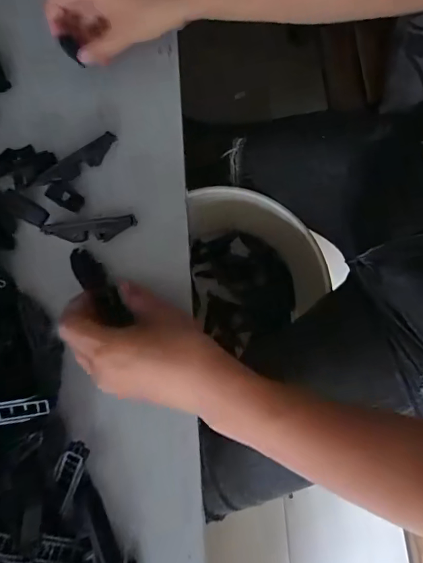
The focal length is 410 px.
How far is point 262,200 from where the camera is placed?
578mm

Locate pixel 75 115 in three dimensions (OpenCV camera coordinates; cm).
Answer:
(-13.0, -16.1, 37.8)

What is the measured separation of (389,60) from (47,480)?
597 millimetres

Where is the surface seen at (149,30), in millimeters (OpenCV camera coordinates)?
(-55, -221, 328)

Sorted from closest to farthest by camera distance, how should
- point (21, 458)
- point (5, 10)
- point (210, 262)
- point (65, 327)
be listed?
1. point (65, 327)
2. point (21, 458)
3. point (5, 10)
4. point (210, 262)

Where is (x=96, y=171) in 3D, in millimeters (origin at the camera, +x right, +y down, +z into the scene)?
(-106, -105, 374)

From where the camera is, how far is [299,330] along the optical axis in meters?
0.88

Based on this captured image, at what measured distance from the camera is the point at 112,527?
1.168ft

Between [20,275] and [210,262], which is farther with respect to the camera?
[210,262]

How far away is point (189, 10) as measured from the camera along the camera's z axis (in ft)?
1.06

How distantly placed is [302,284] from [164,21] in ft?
2.14

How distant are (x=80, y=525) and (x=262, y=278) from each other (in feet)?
2.00

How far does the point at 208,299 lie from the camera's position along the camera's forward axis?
2.897 ft

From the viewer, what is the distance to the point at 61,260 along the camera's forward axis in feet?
1.27

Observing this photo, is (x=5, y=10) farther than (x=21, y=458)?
Yes

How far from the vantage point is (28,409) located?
33.0 cm

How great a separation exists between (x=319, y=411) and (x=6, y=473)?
23.0cm

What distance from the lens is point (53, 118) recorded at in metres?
0.38

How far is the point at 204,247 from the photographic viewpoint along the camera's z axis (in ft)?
2.96

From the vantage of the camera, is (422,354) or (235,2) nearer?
(235,2)

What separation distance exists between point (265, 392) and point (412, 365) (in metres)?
0.23

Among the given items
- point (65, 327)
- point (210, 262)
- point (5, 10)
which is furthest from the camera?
point (210, 262)

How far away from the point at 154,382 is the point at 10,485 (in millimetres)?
133
